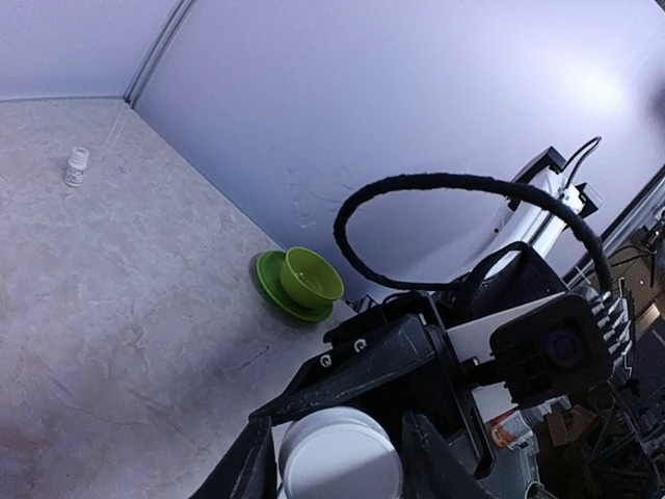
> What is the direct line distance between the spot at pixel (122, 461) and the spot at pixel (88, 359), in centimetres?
10.4 cm
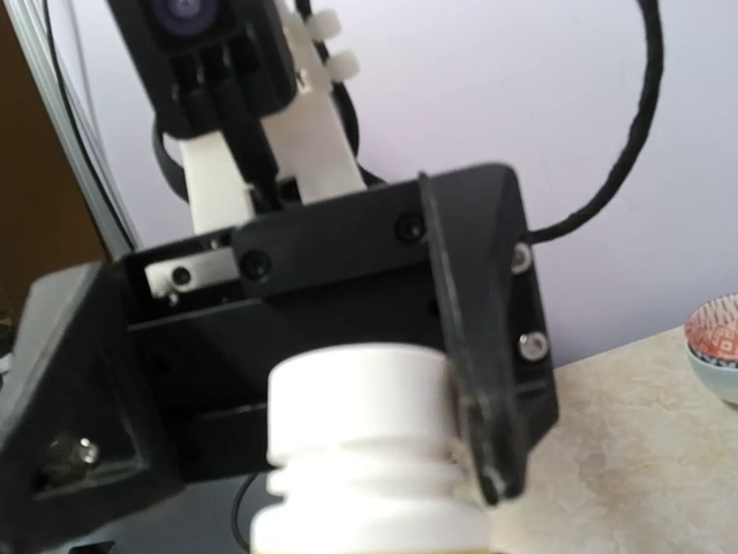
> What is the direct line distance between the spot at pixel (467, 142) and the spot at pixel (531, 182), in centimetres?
8.7 cm
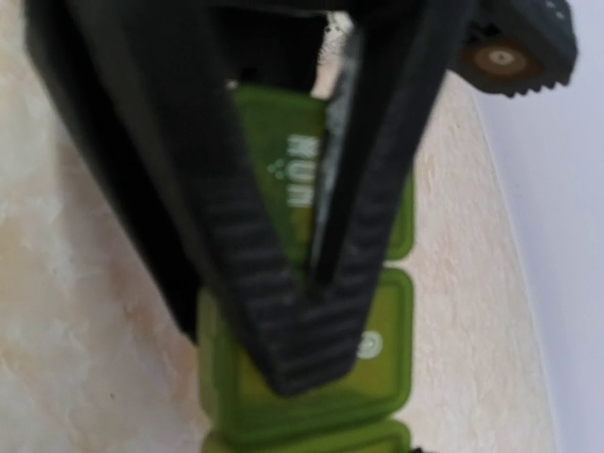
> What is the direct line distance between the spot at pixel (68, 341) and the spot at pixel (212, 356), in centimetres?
12.2 cm
